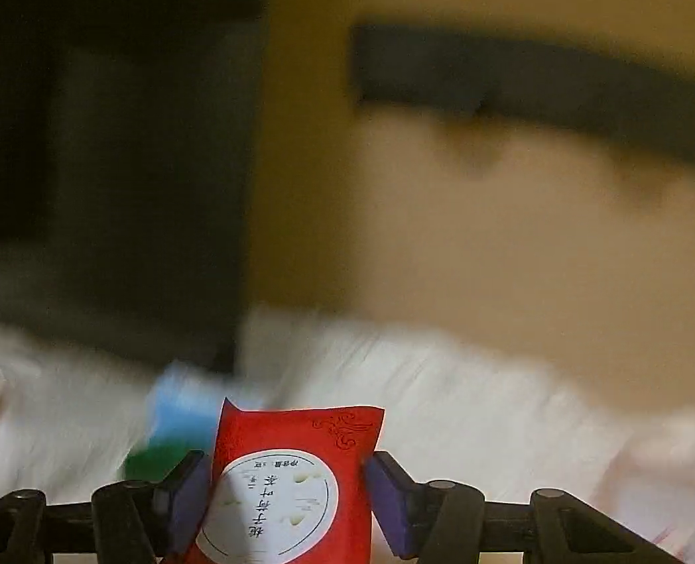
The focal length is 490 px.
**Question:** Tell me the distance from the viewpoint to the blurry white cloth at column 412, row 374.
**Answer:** 16.4 inches

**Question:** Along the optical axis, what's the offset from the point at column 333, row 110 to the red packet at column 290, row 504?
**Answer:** -12.9 inches

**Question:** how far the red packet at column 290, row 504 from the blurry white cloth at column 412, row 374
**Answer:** 12.5 inches

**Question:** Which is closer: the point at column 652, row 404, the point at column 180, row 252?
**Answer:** the point at column 180, row 252

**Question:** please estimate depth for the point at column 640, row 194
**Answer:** 14.8 inches

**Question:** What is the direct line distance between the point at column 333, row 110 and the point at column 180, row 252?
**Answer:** 7.6 inches

